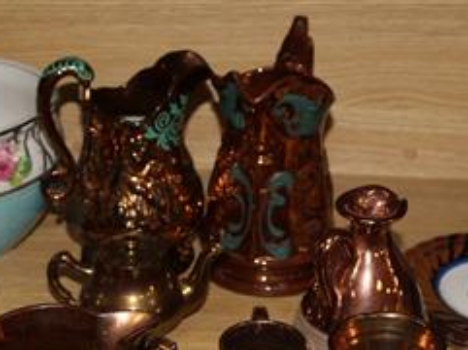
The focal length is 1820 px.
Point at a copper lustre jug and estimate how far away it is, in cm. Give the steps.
Position in the image: (270, 172)
Edge pixels: (259, 292), (298, 16)
Size in the image = √((298 - 259)² + (292 - 16)²) = 279 px
Actual size ≈ 22.5 cm
Distance = focal length · actual size / size in the image = 1820 · 22.5 / 279 = 146.8 cm
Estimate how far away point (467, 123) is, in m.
1.635
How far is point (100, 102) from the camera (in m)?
1.465
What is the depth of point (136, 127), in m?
1.444
